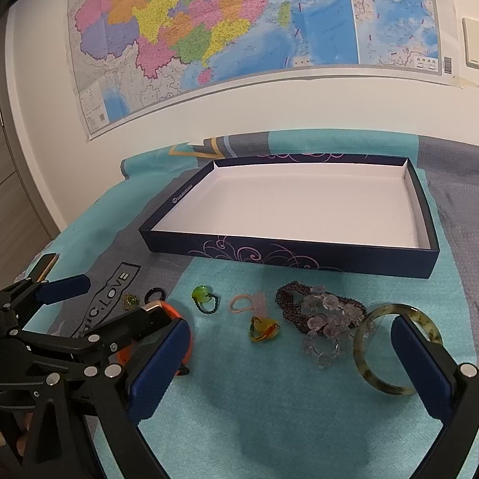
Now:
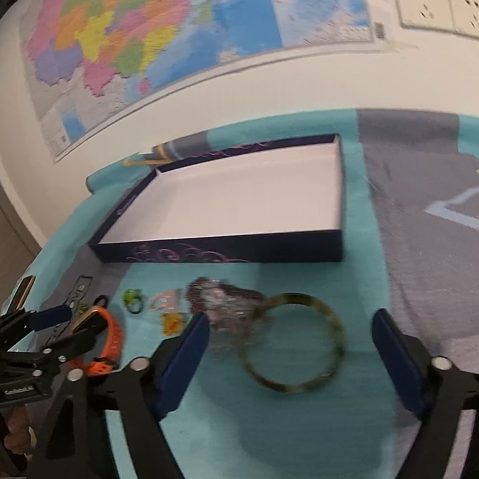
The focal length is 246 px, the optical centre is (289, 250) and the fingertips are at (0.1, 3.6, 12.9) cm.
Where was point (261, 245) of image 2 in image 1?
[357, 256]
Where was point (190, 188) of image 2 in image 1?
[255, 187]
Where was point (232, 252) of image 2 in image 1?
[325, 259]
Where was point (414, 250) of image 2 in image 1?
out of view
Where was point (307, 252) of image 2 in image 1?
[401, 267]
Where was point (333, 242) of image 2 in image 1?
[428, 261]
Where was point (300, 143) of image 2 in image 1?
[369, 161]
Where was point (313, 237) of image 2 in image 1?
[410, 254]
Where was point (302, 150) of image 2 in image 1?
[372, 168]
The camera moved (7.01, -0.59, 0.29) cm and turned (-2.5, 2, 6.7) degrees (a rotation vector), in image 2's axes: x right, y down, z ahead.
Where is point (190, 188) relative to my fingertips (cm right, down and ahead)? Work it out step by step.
Same point in image 1: (255, 187)
Lens distortion: too large to triangulate
Depth by eye ≈ 32.0 cm
Right of the camera ≈ -13.9 cm
Down from the camera ≈ -8.9 cm
Offset = (right, down, depth) - fingertips = (-13.9, -8.9, 32.0) - (0.1, 3.6, 12.9) = (-14.0, -12.5, 19.1) cm
Between the fingers? no
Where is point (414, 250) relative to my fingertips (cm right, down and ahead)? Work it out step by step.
Same point in image 1: out of view, so can't triangulate
Depth by eye ≈ 17.3 cm
Right of the camera ≈ 9.7 cm
Down from the camera ≈ 0.0 cm
Offset = (right, down, depth) - fingertips = (9.7, 0.0, 17.3) - (0.1, 3.6, 12.9) = (9.6, -3.6, 4.4) cm
Between the fingers? no
